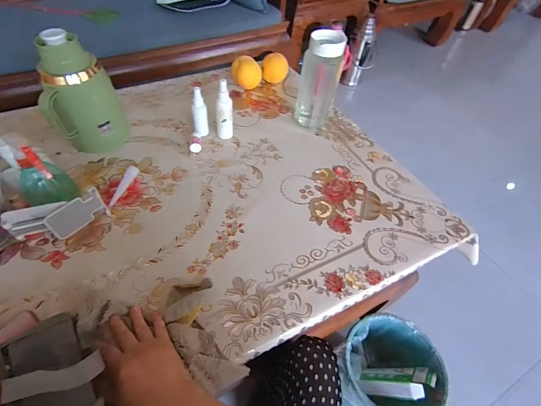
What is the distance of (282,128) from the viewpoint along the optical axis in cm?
75.6

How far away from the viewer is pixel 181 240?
1.694ft

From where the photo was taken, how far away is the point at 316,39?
0.62 metres

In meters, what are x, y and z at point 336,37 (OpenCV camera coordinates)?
(0.137, -0.348, 0.630)

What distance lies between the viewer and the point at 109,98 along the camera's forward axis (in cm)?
61.6

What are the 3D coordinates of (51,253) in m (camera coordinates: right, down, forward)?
(-0.389, 0.091, 0.476)

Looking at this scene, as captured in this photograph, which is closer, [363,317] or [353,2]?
[363,317]

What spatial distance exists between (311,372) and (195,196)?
1.272 ft

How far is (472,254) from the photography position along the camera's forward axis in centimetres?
61.3

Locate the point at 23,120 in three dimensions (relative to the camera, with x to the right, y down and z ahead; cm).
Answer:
(-62.2, -20.7, 68.3)

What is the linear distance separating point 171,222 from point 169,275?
110mm

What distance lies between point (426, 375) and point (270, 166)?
0.60 meters

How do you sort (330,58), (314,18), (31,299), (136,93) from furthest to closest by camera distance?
(314,18) → (136,93) → (330,58) → (31,299)

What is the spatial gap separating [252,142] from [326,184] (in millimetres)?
214

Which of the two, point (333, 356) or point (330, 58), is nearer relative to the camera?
point (333, 356)

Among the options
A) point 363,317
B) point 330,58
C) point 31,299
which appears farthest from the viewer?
point 363,317

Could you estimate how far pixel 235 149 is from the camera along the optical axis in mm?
689

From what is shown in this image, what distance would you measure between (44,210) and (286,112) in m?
0.61

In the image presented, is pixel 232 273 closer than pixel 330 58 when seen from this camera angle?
Yes

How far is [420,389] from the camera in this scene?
0.63 metres

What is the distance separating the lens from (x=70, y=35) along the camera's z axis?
524 mm

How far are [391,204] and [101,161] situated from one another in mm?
650

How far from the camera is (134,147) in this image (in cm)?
67.1
